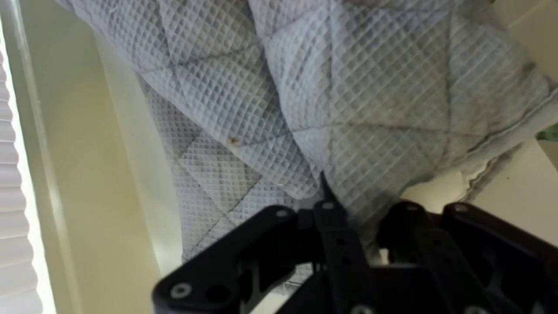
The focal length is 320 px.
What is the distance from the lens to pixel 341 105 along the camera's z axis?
5.38 inches

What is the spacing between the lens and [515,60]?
0.439 feet

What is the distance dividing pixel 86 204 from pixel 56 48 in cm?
18.7

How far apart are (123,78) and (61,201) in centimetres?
16.9

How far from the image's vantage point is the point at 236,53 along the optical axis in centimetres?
16.3

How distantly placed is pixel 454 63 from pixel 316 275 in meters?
0.108

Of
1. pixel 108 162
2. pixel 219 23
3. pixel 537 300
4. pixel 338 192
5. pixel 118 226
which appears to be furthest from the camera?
pixel 108 162

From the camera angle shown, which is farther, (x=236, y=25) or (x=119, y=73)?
(x=119, y=73)

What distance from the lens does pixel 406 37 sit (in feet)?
0.449

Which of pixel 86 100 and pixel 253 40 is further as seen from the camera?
pixel 86 100

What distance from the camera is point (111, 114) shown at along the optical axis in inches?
14.70

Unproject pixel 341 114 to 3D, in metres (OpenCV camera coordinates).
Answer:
(0.026, -0.019, 0.137)

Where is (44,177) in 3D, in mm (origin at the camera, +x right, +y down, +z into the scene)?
(-210, 17, 284)

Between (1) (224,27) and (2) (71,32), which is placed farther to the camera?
(2) (71,32)

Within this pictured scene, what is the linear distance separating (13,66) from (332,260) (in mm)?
369

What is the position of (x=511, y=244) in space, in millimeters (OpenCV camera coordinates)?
(73, 28, 102)

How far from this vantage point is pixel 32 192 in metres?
0.273

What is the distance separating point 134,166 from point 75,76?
0.122 metres

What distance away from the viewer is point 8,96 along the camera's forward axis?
0.295m

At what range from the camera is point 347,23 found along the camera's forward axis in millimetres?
137

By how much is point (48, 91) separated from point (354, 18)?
327mm

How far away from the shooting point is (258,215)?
11.8cm

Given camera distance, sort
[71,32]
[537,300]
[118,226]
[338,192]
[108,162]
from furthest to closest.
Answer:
[71,32]
[108,162]
[118,226]
[338,192]
[537,300]
